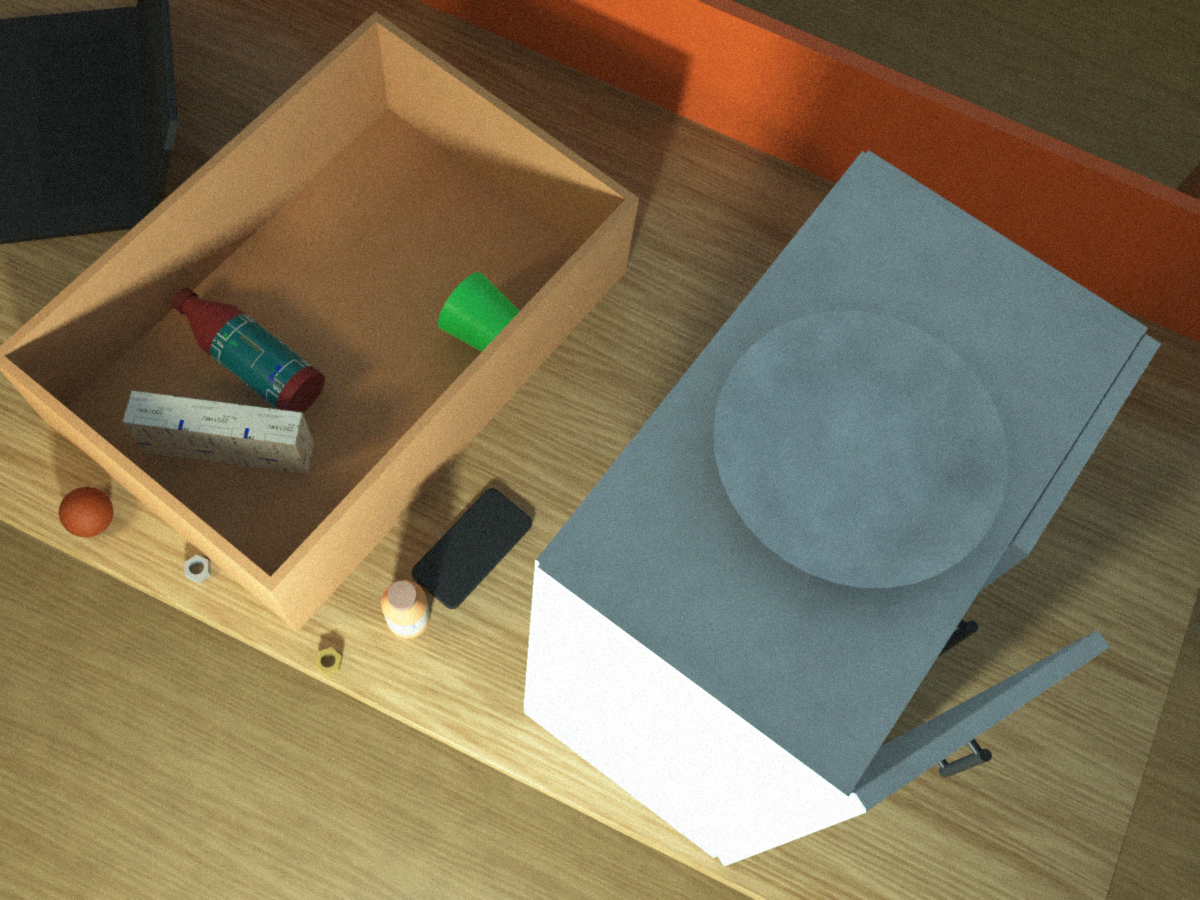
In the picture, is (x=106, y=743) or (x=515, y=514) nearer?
(x=515, y=514)

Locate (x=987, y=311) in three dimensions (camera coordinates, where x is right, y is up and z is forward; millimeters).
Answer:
(294, 105, 962)

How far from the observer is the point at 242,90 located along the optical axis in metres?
1.67

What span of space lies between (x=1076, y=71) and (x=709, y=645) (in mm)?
2131

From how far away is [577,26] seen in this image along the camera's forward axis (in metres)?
1.64

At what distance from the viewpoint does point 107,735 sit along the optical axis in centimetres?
195.9

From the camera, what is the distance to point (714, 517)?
885 millimetres

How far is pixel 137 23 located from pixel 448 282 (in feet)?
1.85

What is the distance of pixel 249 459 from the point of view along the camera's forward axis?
1451 millimetres

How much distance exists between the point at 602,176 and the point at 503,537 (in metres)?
0.43

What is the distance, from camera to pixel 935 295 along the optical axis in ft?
3.16

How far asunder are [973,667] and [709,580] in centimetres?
69.8

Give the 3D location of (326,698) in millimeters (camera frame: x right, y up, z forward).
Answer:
(-433, -393, 2003)

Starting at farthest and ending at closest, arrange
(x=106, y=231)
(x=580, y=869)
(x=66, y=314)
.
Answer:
(x=580, y=869) > (x=106, y=231) > (x=66, y=314)

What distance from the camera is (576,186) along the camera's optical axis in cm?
150.0

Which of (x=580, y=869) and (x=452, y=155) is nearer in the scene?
(x=452, y=155)

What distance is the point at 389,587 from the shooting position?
136.1 cm
